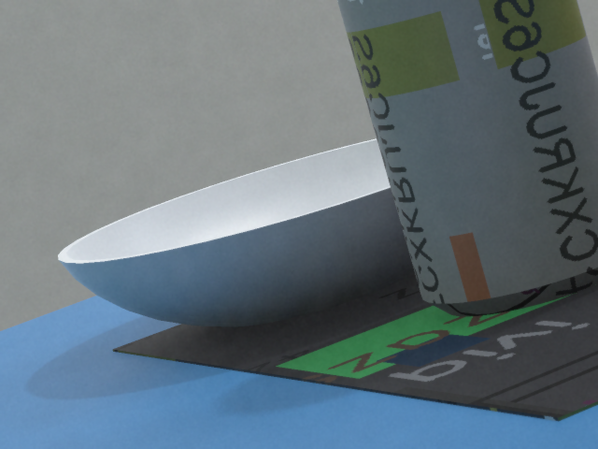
Depth-wise, of the bowl seen at [259, 257] and the point at [405, 431], the nearer is the point at [405, 431].
The point at [334, 43] and the bowl seen at [259, 257] are 2869 millimeters apart.
The distance between the lens and the point at [392, 46] is 612 millimeters.
Between the point at [433, 58] and the point at [334, 43], the one that comes first in depth is the point at [433, 58].
Relative to the camera, the point at [219, 316] sits at a depth of 699 millimeters.
The depth at the point at [381, 137] is 631 millimeters.
